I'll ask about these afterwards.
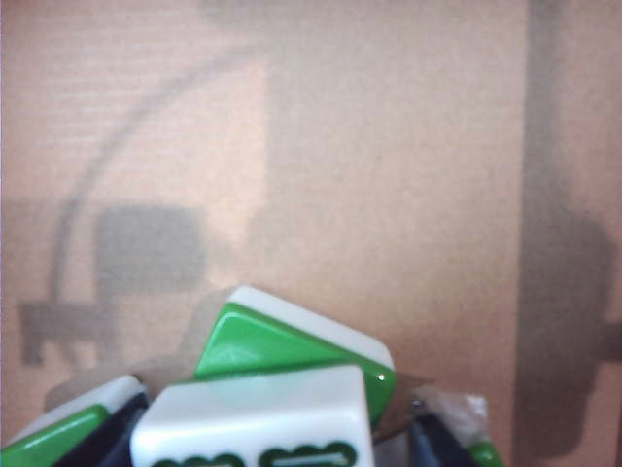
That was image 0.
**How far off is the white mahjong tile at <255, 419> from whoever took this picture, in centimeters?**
8

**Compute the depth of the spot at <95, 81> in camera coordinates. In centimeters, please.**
11

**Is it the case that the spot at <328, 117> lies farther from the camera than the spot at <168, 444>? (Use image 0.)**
Yes.

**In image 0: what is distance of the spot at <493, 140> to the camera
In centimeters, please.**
11

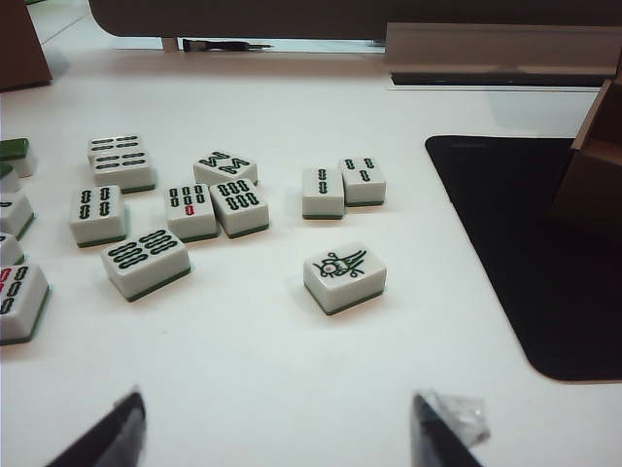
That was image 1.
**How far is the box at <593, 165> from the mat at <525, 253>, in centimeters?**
8

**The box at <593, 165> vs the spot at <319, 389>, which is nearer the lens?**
spot at <319, 389>

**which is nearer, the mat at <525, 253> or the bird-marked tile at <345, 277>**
bird-marked tile

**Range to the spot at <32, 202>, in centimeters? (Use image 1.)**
35

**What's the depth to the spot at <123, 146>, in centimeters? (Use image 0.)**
12

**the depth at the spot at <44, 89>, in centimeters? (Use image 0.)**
11

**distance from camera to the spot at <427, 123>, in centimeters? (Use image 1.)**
50

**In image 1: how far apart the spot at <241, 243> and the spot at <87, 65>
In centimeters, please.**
47

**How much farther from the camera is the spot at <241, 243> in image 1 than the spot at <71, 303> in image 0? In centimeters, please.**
20

